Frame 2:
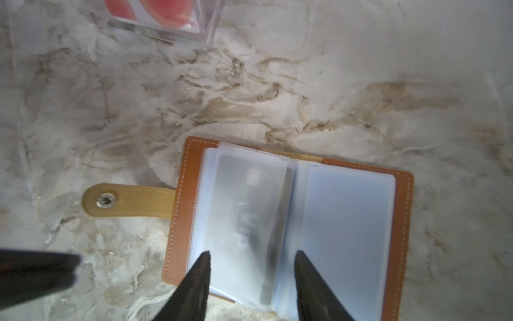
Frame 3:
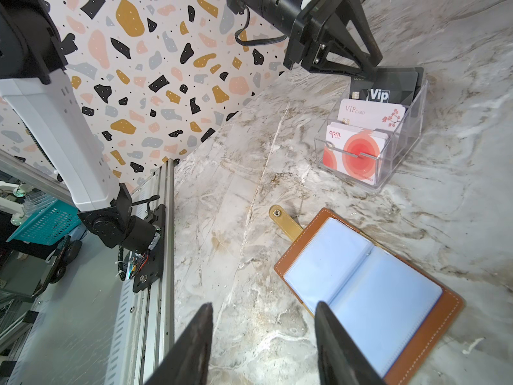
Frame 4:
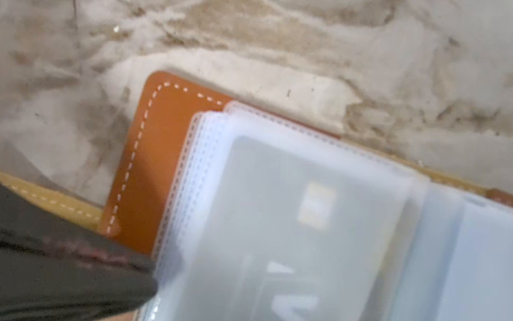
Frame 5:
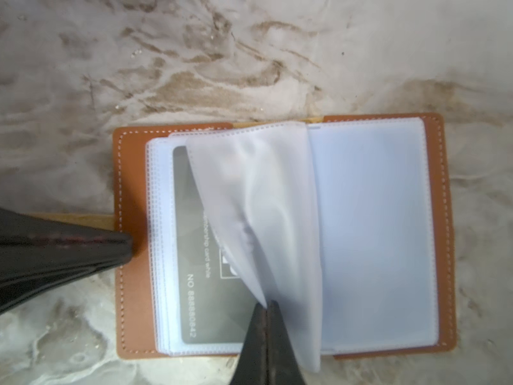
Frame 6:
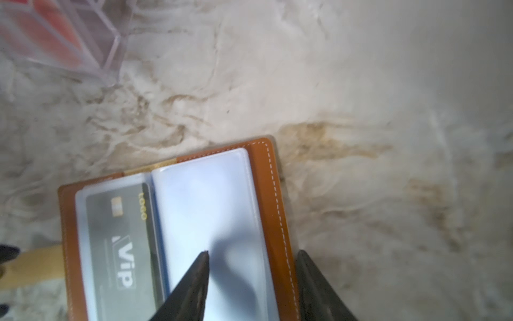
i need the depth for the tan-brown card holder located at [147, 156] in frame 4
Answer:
9.8 cm.
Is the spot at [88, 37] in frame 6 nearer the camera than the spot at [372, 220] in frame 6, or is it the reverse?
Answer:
It looks like the spot at [372, 220] in frame 6 is nearer.
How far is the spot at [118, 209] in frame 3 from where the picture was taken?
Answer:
The spot at [118, 209] in frame 3 sits about 39.4 cm away.
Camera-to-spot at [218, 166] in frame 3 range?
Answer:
Estimated at 52.5 cm.
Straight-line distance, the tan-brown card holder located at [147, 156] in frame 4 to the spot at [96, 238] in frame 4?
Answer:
Roughly 3.0 cm in a straight line.
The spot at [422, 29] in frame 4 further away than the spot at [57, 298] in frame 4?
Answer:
Yes.
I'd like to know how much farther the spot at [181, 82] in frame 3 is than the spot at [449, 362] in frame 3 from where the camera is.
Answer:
Roughly 45.5 cm farther from the camera.
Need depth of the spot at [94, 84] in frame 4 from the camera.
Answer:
About 10.3 cm from the camera.
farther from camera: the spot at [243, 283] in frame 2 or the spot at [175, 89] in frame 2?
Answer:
Looks like the spot at [175, 89] in frame 2.
